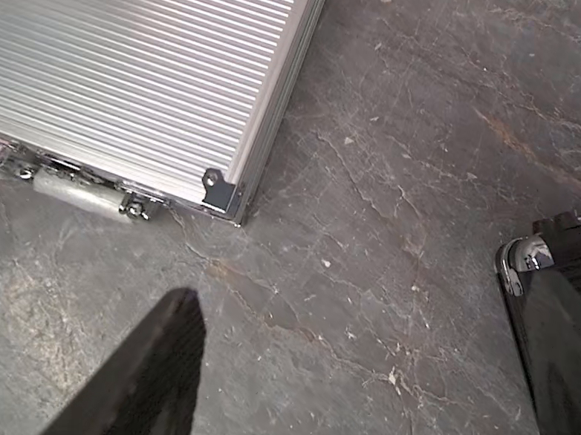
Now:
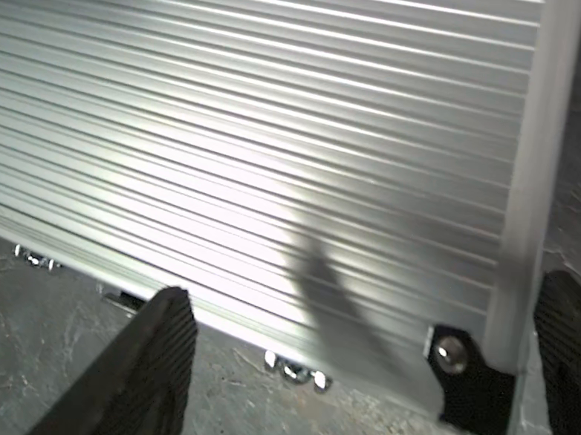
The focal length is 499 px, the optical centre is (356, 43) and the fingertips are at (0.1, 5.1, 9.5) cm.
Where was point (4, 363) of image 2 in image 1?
[0, 250]
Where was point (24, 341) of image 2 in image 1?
[23, 235]
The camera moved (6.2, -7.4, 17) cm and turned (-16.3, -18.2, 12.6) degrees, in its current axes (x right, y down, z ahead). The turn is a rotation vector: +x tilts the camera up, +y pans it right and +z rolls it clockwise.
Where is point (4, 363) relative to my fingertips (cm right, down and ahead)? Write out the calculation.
Match in image 1: (0, 250)
Lens distortion: small
Corrected for the turn = (0, 250) rotated by (16.3, 18.2, -12.6) degrees = (244, 123)
Shift in x = 244 - 4 = 240 px
Pixels from centre = 244 - 356 = -112 px
Depth = (focal length · move right - pixels from centre · move ahead) / shift = (499 · 6.2 - (-112) · 17) / 240 = (3093.8 - (-1904)) / 240 = 4997.8 / 240 = 20.8 cm
Right of the camera ≈ -14.7 cm
Down from the camera ≈ 12.5 cm
From the fingertips = (right, down, depth) - fingertips = (-14.7, 12.5, 20.8) - (0.1, 5.1, 9.5) = (-14.8, 7.4, 11.3) cm
Between the fingers? no
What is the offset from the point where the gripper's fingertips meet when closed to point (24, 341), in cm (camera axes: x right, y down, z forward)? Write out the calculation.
Match in image 1: (23, 235)
Lens distortion: small
Corrected for the turn = (23, 235) rotated by (16.3, 18.2, -12.6) degrees = (256, 110)
Shift in x = 256 - 24 = 232 px
Pixels from centre = 256 - 356 = -100 px
Depth = (focal length · move right - pixels from centre · move ahead) / shift = (499 · 6.2 - (-100) · 17) / 232 = (3093.8 - (-1700)) / 232 = 4793.8 / 232 = 20.7 cm
Right of the camera ≈ -13.8 cm
Down from the camera ≈ 11.6 cm
From the fingertips = (right, down, depth) - fingertips = (-13.8, 11.6, 20.7) - (0.1, 5.1, 9.5) = (-13.9, 6.5, 11.2) cm
Between the fingers? no
